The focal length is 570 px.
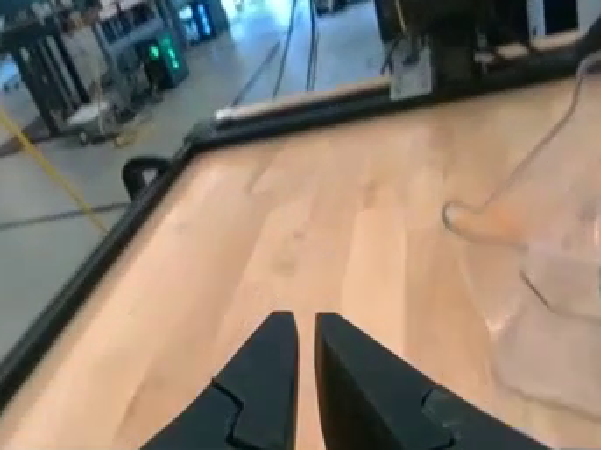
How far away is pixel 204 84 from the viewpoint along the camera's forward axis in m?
4.007

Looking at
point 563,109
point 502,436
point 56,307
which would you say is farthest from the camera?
point 563,109

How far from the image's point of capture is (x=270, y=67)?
384.4cm

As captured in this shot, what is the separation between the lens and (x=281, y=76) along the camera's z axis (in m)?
3.561

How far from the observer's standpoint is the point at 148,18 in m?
4.444

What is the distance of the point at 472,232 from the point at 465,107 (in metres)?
0.271

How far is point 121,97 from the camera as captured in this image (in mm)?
3940

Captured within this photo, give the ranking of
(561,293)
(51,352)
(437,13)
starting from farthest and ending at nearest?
(437,13)
(51,352)
(561,293)

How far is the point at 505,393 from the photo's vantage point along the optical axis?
0.322 m

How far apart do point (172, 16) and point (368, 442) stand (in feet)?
15.983

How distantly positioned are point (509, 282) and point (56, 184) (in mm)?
3504

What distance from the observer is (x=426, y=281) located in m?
0.425

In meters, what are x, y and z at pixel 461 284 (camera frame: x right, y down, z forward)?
(0.114, 0.043, 0.411)

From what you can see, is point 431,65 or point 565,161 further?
point 431,65

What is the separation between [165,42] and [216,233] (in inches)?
163.34

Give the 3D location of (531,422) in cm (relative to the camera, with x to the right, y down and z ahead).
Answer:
(12.0, 10.3, 30.1)

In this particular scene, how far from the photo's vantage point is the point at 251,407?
67 mm

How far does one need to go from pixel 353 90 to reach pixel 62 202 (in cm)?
277.4

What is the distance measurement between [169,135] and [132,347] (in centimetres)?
306.4

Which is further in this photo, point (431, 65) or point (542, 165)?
point (431, 65)

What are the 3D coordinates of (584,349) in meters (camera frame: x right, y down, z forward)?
(0.162, 0.071, 0.334)

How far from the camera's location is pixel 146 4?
443.3 cm

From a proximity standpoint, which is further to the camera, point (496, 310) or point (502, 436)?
point (496, 310)
